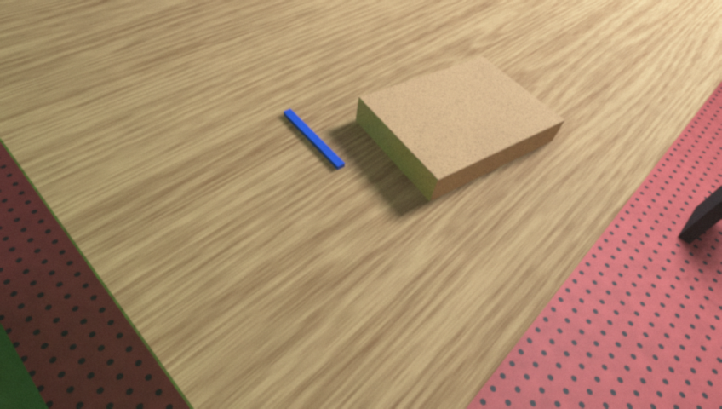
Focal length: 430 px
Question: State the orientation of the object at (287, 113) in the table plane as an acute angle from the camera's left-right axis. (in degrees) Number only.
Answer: 51

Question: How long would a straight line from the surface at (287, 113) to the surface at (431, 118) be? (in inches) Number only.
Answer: 7

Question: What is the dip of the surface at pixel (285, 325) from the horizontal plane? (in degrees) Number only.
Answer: 0

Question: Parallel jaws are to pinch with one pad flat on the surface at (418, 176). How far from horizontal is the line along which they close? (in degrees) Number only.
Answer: 0

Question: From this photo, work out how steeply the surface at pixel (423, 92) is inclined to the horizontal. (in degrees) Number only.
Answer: 0

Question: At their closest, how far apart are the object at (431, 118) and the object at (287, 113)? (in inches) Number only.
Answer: 2

